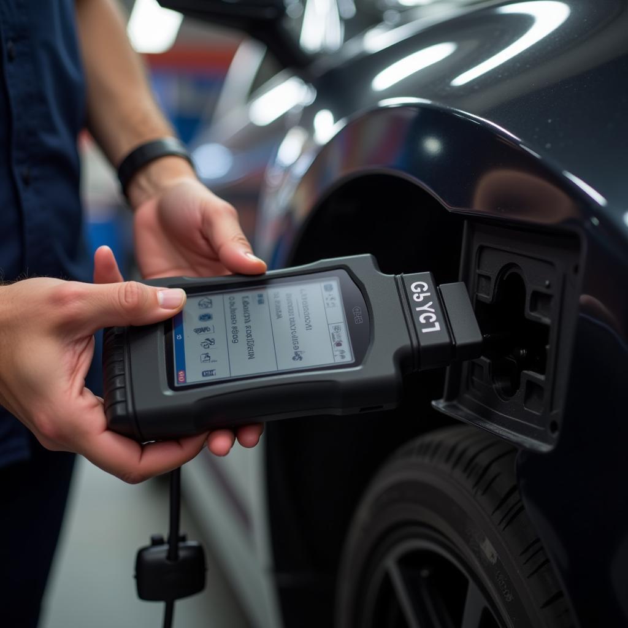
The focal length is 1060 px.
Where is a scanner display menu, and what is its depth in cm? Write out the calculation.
Pixel: (260, 331)
Edges: (174, 346), (344, 318)
Apparent size = √((344 - 174)² + (346 - 318)²) = 172 px
Real size ≈ 10.8 cm
Depth = focal length × real size / apparent size = 1060 × 10.8 / 172 = 66.6 cm
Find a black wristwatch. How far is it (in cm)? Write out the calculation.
Pixel: (149, 156)
Edges: (118, 172), (182, 141)
Apparent size = √((182 - 118)² + (172 - 141)²) = 71 px
Real size ≈ 5.8 cm
Depth = focal length × real size / apparent size = 1060 × 5.8 / 71 = 86.6 cm
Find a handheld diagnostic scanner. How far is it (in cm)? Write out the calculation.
Pixel: (282, 346)
Edges: (106, 384), (470, 311)
Apparent size = √((470 - 106)² + (384 - 311)²) = 371 px
Real size ≈ 22.5 cm
Depth = focal length × real size / apparent size = 1060 × 22.5 / 371 = 64.3 cm
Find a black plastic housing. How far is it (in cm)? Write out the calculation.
Pixel: (518, 332)
Edges: (508, 438), (524, 230)
Apparent size = √((524 - 508)² + (438 - 230)²) = 209 px
Real size ≈ 11.8 cm
Depth = focal length × real size / apparent size = 1060 × 11.8 / 209 = 59.8 cm
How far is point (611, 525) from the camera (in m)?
0.524
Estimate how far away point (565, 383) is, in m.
0.540
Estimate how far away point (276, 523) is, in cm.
88.4
